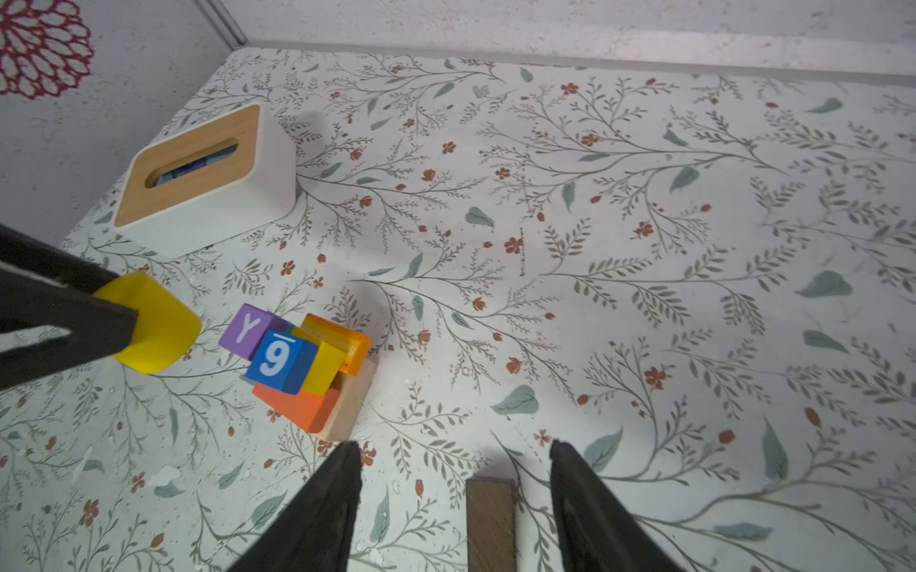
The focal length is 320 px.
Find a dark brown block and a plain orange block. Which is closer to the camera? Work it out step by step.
Dark brown block: at (491, 493), depth: about 19.6 cm
Plain orange block: at (307, 408), depth: about 22.2 cm
Compare the depths: 19.6 < 22.2
Closer: dark brown block
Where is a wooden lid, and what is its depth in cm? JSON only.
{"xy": [233, 129], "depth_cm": 36.3}
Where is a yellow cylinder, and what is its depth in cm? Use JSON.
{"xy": [167, 330], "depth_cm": 13.4}
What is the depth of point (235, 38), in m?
0.620
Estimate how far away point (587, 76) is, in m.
0.356
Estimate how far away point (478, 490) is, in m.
0.198
